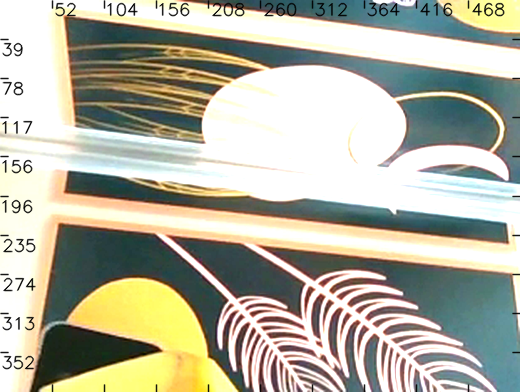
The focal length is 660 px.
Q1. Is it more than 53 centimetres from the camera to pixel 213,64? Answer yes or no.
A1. Yes

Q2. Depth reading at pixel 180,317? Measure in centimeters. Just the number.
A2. 80.5

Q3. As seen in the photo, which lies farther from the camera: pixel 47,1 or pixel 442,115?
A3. pixel 442,115

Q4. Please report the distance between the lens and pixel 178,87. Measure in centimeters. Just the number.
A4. 77.4

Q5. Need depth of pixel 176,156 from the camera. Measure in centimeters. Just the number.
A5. 88.1

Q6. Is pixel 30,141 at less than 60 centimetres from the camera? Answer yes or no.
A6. No

